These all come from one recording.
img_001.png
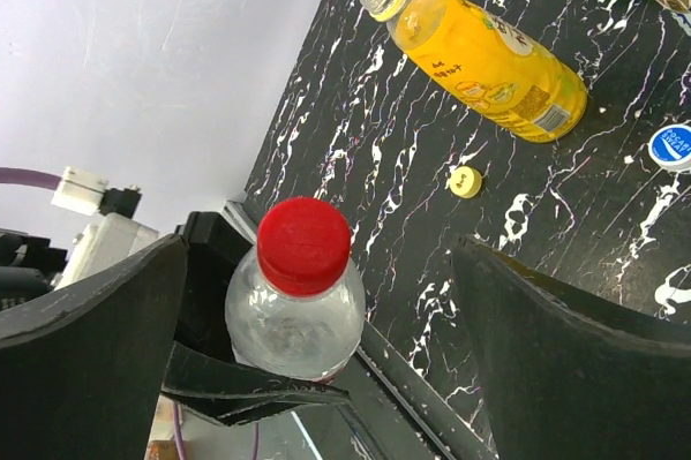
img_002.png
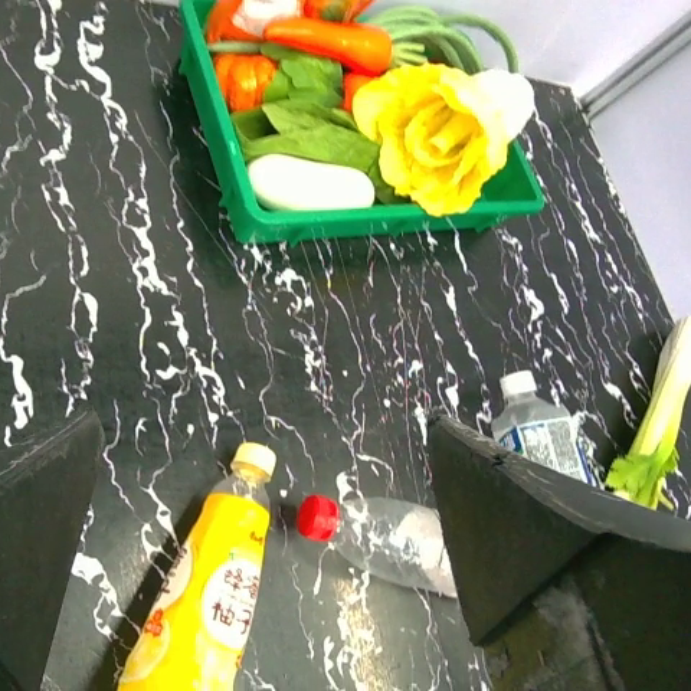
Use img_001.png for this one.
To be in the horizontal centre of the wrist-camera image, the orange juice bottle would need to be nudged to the left.
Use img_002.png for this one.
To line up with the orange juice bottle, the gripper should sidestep left.
